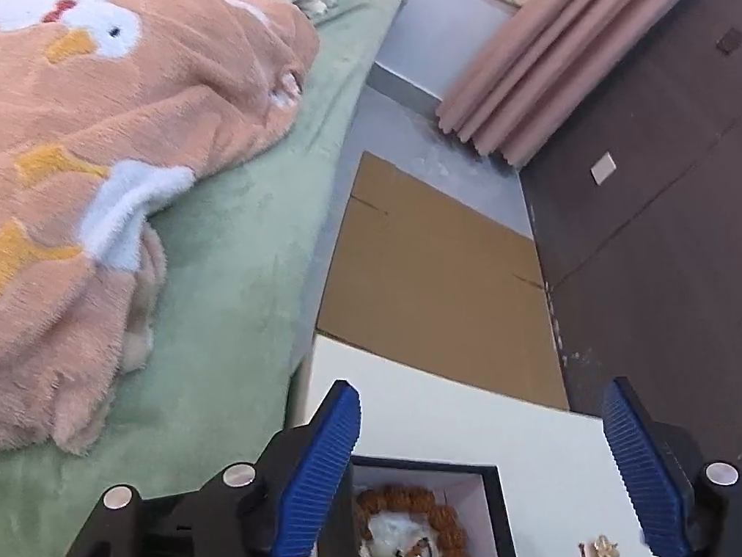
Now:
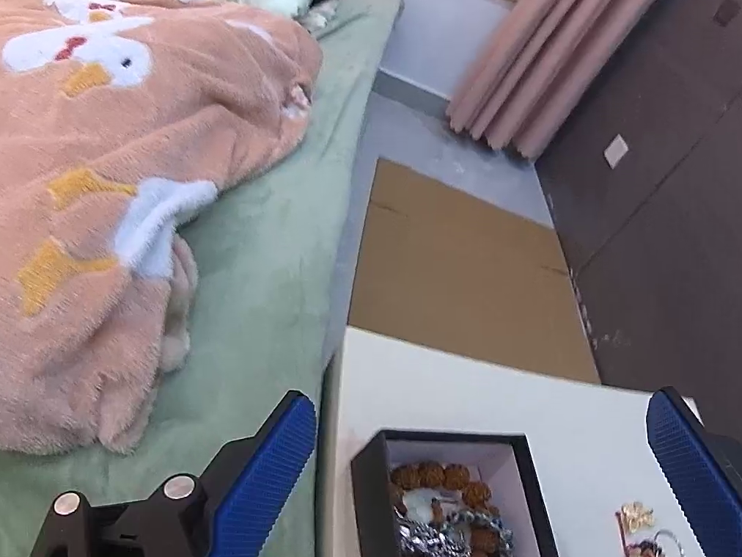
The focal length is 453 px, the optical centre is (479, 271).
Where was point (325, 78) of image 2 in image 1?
[319, 67]
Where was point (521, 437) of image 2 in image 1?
[492, 469]
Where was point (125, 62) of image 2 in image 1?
[114, 31]
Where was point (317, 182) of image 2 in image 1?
[299, 176]
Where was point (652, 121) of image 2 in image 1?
[643, 142]
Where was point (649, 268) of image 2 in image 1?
[626, 289]
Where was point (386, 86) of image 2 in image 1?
[379, 81]
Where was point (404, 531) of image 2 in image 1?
[366, 555]
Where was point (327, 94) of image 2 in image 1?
[319, 84]
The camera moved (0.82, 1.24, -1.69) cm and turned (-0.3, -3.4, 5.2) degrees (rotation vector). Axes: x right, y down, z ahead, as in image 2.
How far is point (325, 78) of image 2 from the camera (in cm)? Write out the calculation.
Match in image 1: (319, 67)
Lens distortion: too large to triangulate
Depth by eye ≈ 60.7 cm
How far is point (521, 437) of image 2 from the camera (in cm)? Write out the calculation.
Match in image 1: (492, 469)
Lens distortion: too large to triangulate
Depth by eye ≈ 28.9 cm
